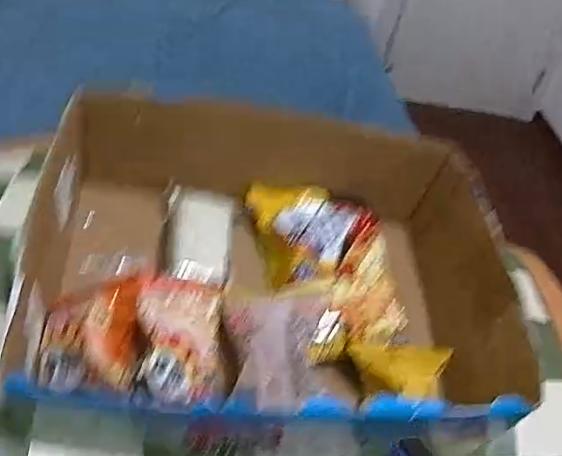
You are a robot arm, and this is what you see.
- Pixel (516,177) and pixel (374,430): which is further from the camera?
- Pixel (516,177).
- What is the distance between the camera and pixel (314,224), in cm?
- 44.9 centimetres.
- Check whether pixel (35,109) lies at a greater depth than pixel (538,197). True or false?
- False.
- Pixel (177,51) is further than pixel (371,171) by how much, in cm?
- 78.2 centimetres.
